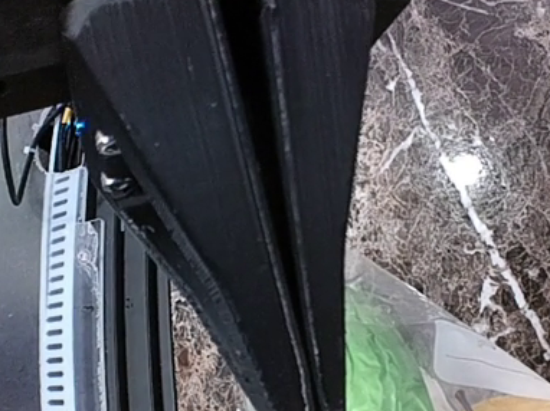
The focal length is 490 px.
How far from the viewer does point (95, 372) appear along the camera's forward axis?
0.328m

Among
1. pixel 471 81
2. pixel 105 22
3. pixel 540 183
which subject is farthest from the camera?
pixel 471 81

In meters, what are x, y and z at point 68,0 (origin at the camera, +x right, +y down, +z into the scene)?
(-0.030, -0.029, 0.063)

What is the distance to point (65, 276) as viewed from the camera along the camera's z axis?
1.202ft

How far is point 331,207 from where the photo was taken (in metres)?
0.076

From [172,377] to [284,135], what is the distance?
0.276 metres

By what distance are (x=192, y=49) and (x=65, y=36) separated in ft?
0.058

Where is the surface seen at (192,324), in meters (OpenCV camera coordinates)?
(-0.055, 0.078, 0.316)

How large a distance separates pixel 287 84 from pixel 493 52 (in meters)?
0.291

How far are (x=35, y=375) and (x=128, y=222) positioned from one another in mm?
320

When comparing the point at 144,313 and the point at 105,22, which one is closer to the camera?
the point at 105,22

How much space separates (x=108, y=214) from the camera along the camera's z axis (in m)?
0.372

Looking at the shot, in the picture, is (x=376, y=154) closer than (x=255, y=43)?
No

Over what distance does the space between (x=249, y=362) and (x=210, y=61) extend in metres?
0.046

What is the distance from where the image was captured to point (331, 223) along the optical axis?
76 mm

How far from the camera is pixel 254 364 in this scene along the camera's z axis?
0.075 metres

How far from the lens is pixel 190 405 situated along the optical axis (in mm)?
297

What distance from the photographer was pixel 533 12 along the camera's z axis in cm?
30.5

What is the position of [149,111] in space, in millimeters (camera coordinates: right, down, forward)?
(-17, -13, 64)

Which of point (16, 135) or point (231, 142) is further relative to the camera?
point (16, 135)

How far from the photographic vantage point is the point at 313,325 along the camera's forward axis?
7.6 cm

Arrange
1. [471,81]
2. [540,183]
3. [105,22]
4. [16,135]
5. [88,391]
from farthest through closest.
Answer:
[16,135] → [88,391] → [471,81] → [540,183] → [105,22]

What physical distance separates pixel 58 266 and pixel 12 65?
1.105ft
